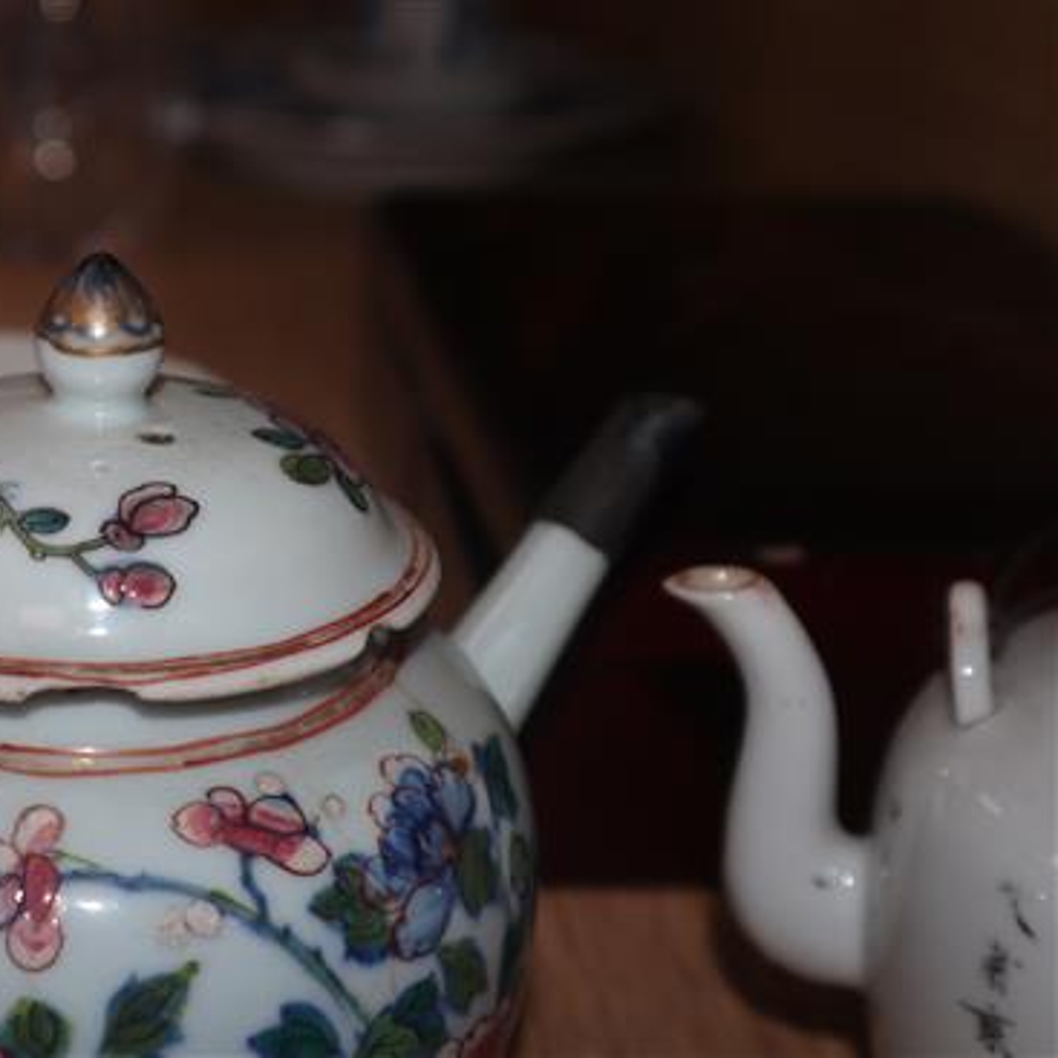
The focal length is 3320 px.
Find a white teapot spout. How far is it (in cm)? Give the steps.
Pixel: (785, 785)
Edges: (742, 569), (825, 981)
Apparent size = √((825 - 742)² + (981 - 569)²) = 420 px
Real size ≈ 5.7 cm
Distance from the camera = focal length · real size / apparent size = 3320 · 5.7 / 420 = 45.1 cm
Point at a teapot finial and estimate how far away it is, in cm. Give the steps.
Pixel: (99, 344)
Edges: (96, 255), (102, 425)
Apparent size = √((102 - 96)² + (425 - 255)²) = 170 px
Real size ≈ 2.1 cm
Distance from the camera = focal length · real size / apparent size = 3320 · 2.1 / 170 = 41.0 cm
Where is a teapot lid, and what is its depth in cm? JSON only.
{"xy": [90, 531], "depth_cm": 39.7}
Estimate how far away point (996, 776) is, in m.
0.419
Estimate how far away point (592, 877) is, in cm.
52.9
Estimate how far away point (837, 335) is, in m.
0.588
